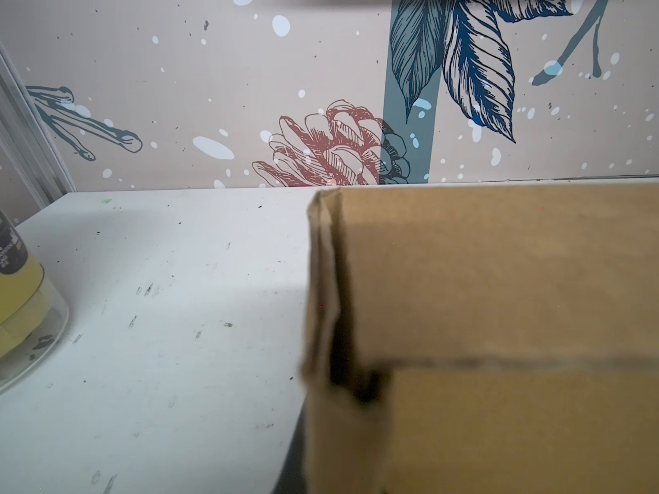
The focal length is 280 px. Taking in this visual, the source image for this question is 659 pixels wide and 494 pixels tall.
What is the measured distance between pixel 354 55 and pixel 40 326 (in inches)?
17.65

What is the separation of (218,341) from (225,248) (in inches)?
4.89

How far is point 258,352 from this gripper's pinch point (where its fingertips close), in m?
0.134

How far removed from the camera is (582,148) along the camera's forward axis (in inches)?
18.93

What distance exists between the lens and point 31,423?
0.579 ft

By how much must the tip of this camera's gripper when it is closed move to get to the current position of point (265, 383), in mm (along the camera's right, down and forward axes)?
(-43, 41, 102)

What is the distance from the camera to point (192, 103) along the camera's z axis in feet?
1.372

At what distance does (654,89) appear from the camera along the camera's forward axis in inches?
17.18

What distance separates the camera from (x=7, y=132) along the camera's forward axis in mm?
392

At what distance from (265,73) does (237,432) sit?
0.417 meters

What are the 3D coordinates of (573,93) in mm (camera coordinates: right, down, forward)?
(381, -225, 437)

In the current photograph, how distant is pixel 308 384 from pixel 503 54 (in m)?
0.494

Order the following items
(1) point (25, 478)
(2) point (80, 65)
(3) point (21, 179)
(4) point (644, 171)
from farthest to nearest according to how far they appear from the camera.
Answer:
(4) point (644, 171)
(3) point (21, 179)
(2) point (80, 65)
(1) point (25, 478)

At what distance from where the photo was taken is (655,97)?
1.451ft

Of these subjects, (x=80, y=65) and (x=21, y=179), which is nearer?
(x=80, y=65)

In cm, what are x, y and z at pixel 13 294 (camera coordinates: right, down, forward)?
(-21.4, 3.0, 18.5)

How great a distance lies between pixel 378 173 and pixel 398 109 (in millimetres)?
100

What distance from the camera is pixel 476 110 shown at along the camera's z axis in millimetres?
444

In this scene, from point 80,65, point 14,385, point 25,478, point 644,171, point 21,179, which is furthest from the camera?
point 644,171

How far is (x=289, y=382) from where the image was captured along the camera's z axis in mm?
198

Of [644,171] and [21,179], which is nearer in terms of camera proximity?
[21,179]

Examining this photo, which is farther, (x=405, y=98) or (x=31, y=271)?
(x=405, y=98)

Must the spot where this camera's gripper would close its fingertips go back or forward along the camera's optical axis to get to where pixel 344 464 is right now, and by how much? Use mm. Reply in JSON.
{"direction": "back", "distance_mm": 31}

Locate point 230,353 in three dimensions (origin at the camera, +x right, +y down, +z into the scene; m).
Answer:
(-0.077, 0.077, 0.215)

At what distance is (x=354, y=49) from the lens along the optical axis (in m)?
0.394

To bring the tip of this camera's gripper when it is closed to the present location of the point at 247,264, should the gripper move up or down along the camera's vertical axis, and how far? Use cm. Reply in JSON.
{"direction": "up", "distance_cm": 3.2}

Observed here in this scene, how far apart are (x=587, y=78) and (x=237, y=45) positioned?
52.6cm
